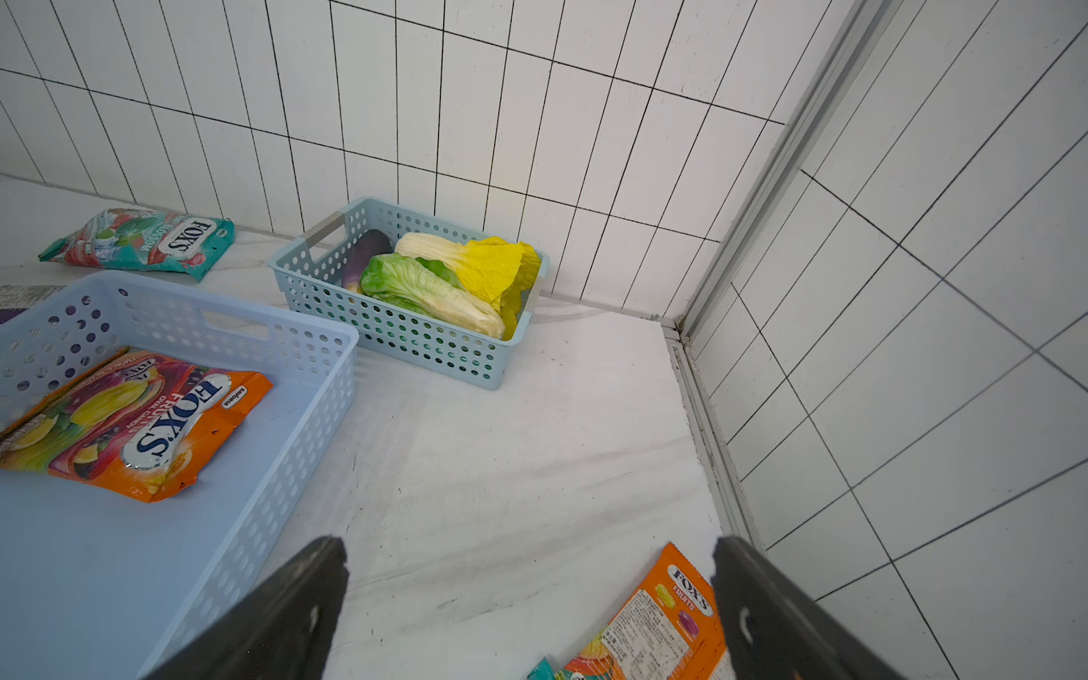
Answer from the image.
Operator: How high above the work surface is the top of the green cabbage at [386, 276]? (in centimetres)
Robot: It reaches 9.3 centimeters.
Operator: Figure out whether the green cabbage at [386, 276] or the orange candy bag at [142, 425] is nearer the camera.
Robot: That would be the orange candy bag.
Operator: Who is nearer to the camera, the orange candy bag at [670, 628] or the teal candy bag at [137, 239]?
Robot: That's the orange candy bag.
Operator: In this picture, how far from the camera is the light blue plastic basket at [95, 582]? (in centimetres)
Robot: Roughly 26.3 centimeters from the viewpoint.
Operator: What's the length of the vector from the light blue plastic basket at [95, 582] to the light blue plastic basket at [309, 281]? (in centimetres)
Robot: Close to 27.2 centimeters.
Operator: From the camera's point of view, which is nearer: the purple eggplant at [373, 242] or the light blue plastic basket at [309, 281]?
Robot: the light blue plastic basket
